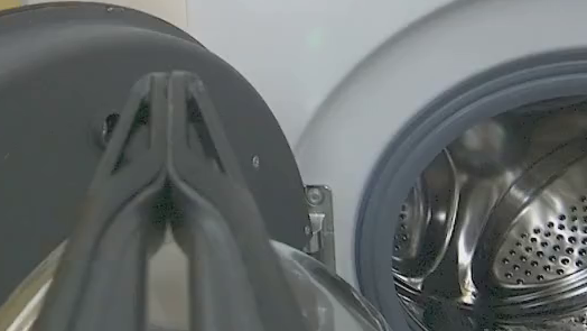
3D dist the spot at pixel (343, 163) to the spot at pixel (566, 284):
495 mm
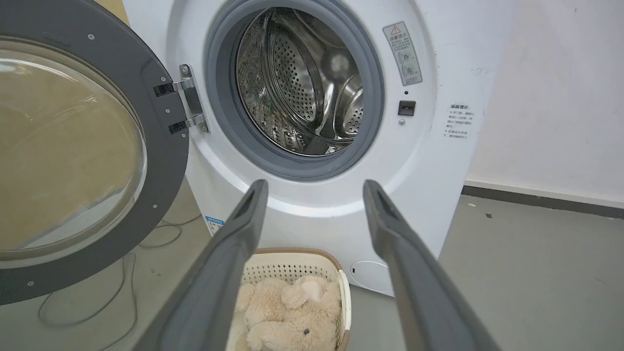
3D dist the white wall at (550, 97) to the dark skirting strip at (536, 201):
355 mm
